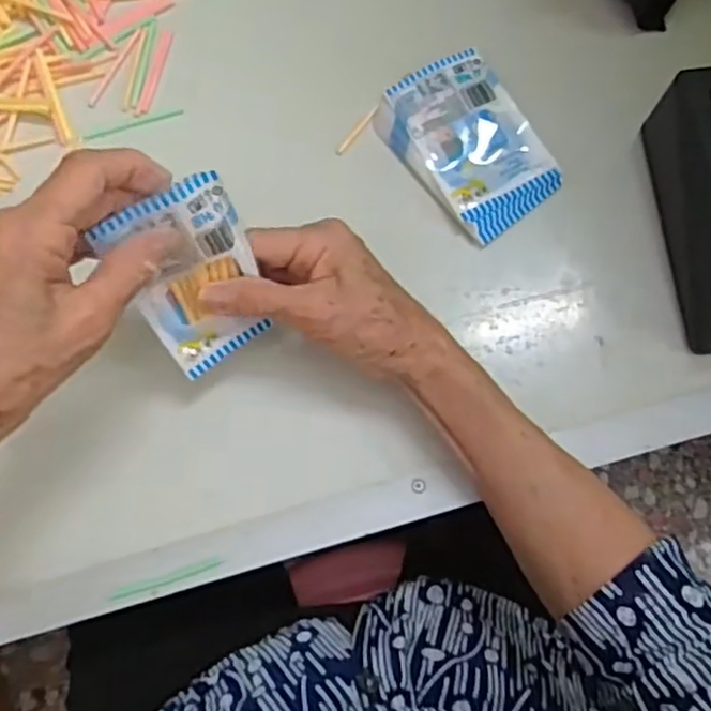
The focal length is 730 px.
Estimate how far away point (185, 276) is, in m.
0.362
